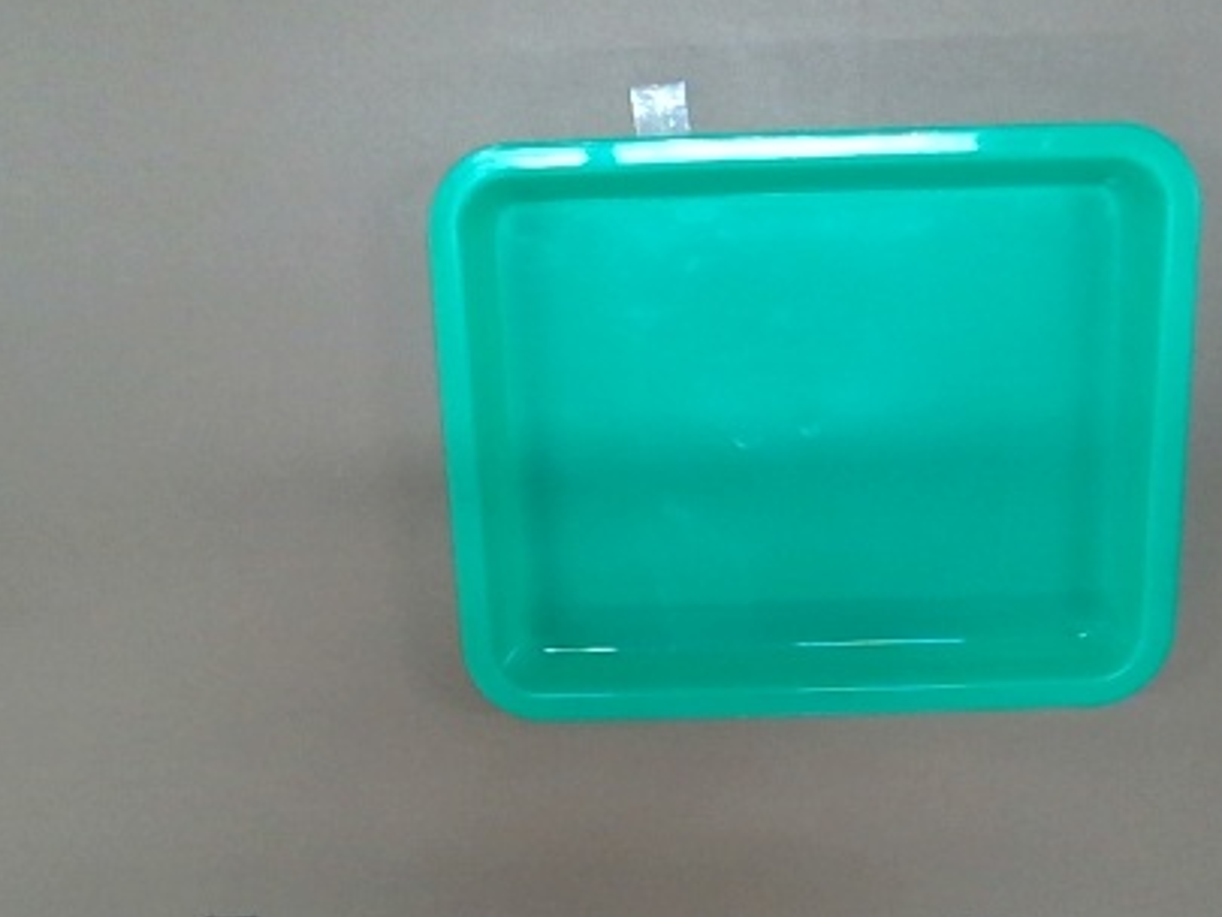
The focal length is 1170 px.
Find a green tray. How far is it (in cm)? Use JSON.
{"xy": [813, 411], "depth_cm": 54.5}
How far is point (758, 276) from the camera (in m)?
0.53
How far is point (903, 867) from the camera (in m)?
0.60
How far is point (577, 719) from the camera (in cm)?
58.2
